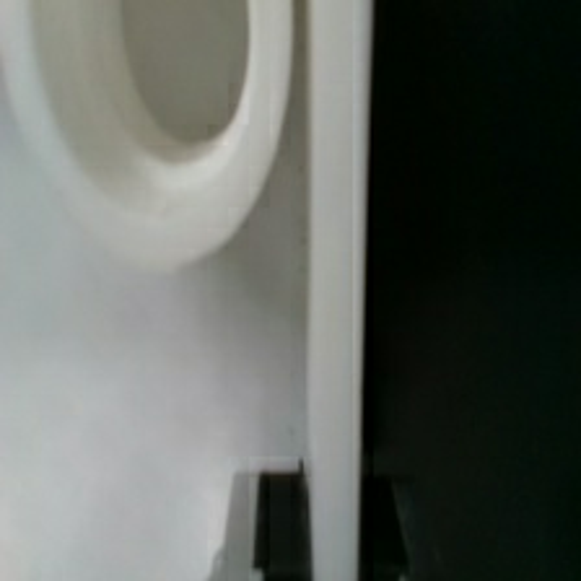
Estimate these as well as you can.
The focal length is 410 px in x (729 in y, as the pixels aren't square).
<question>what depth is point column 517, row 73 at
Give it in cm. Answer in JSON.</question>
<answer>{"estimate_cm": 8.3}</answer>
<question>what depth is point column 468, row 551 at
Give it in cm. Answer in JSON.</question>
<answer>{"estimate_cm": 10.4}</answer>
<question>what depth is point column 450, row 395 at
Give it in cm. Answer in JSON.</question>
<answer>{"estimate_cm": 9.6}</answer>
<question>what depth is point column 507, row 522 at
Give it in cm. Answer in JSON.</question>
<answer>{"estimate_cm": 10.3}</answer>
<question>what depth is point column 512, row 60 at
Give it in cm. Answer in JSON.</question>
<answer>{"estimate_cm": 8.2}</answer>
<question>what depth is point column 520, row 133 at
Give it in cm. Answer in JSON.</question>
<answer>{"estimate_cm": 8.5}</answer>
